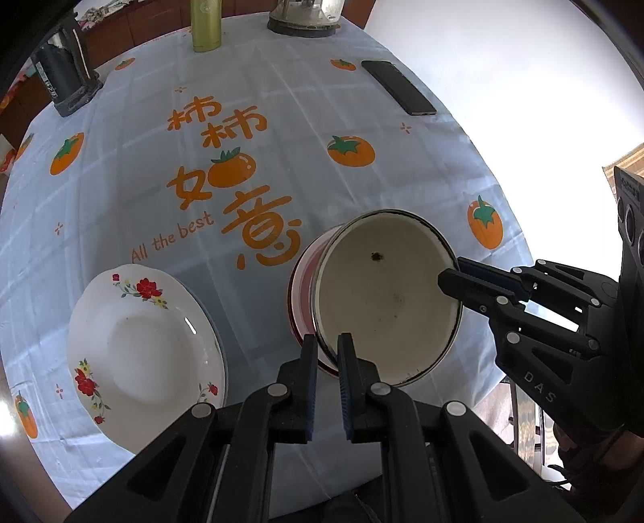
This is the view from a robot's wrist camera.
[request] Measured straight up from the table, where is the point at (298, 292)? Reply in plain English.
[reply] It's 6.8 cm up.
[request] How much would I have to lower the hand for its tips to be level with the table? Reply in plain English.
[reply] The drop is 10.4 cm.
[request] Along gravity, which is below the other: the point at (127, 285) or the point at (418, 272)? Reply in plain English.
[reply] The point at (127, 285) is lower.
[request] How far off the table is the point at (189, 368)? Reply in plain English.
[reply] Its height is 1.9 cm.
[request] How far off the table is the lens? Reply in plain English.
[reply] It's 23.6 cm up.
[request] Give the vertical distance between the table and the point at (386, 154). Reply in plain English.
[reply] It's 0.0 cm up.
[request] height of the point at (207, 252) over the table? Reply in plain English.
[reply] Its height is 0.0 cm.
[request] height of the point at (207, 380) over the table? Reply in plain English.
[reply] Its height is 3.7 cm.
